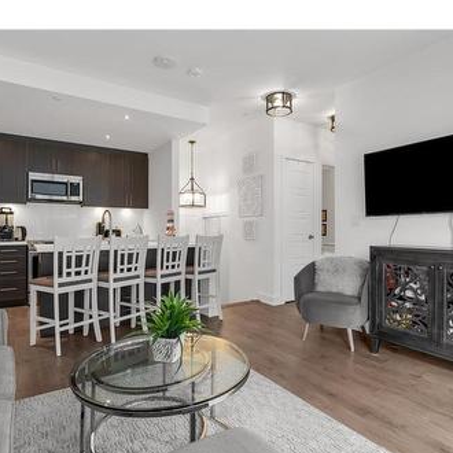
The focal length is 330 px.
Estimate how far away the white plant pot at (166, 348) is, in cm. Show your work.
Edges: (150, 349), (182, 349)
True size ≈ 15.4 cm
Size in pixels = 182 - 150 = 32 px
Depth = focal length × true size / size in pixels = 330 × 15.4 / 32 = 158.8 cm
